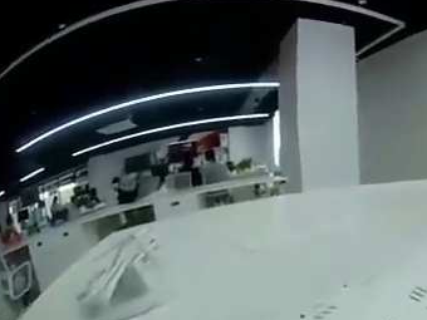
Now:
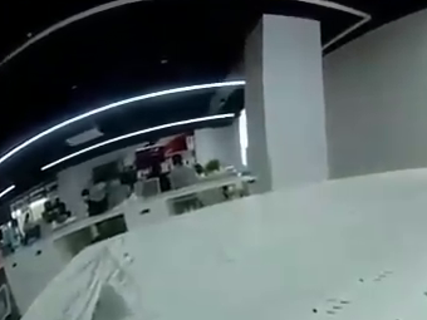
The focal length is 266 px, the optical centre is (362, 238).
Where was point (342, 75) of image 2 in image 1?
[375, 82]
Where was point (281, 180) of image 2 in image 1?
[312, 182]
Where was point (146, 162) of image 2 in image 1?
[178, 156]
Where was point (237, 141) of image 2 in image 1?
[271, 141]
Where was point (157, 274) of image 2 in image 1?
[180, 260]
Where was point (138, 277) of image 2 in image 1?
[162, 262]
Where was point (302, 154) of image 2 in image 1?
[333, 158]
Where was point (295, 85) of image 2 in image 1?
[329, 90]
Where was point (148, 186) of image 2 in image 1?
[180, 179]
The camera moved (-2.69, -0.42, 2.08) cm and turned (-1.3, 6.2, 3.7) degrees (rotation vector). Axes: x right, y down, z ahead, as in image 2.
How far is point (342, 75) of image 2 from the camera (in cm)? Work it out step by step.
In image 1: (375, 82)
Lens distortion: too large to triangulate
Estimated depth ~ 319.4 cm
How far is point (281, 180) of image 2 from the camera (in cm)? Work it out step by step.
In image 1: (312, 182)
Lens distortion: small
With the camera's turn undone = (312, 182) rotated by (1.3, -6.2, -3.7) degrees = (277, 178)
Shift in x = 277 - 281 = -4 px, too small to triangulate
Estimated depth ~ 273.2 cm
